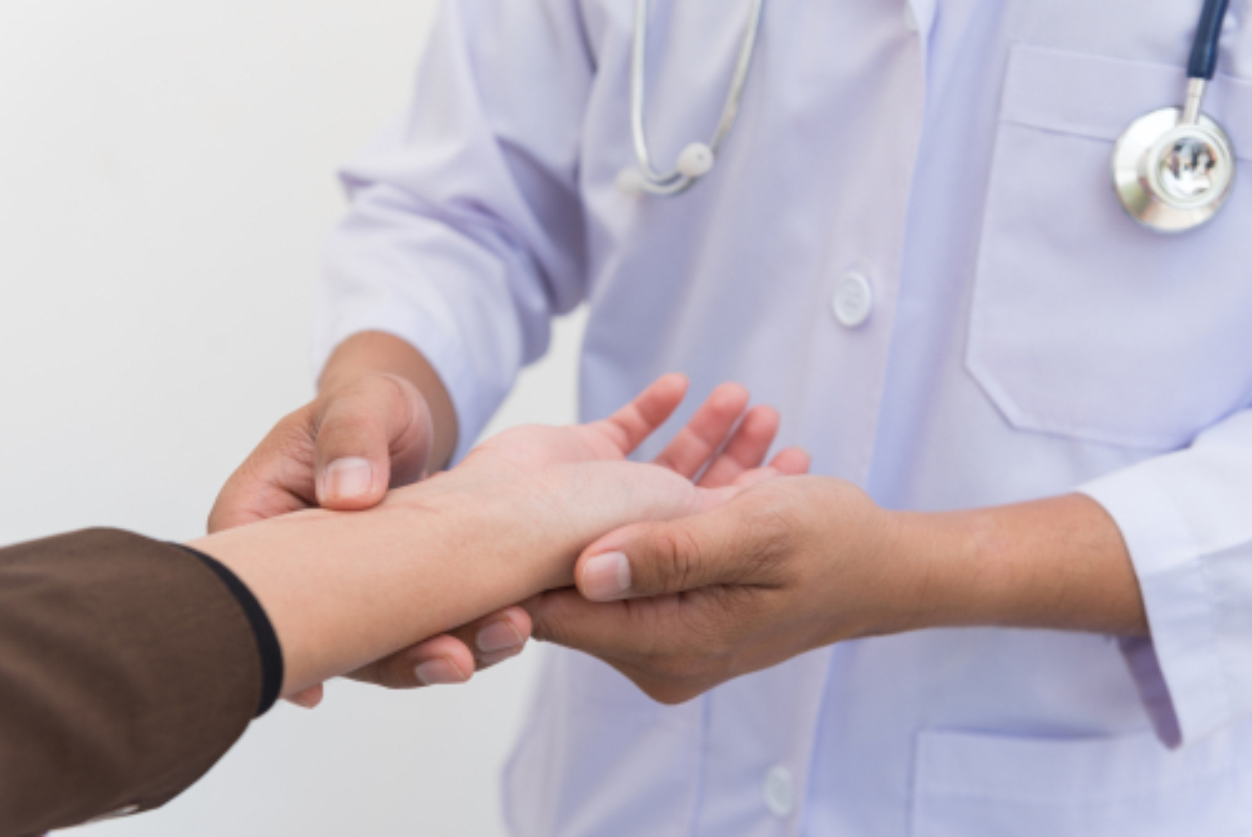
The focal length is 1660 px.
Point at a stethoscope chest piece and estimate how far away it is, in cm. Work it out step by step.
Pixel: (1173, 171)
Edges: (1128, 211), (1220, 126)
Span in pixels = √((1220 - 1128)² + (211 - 126)²) = 125 px
Actual span ≈ 4.5 cm
Depth = focal length · actual span / span in pixels = 1660 · 4.5 / 125 = 59.8 cm
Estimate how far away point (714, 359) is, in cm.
71.8
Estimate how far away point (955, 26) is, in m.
0.619
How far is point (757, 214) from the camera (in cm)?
68.0
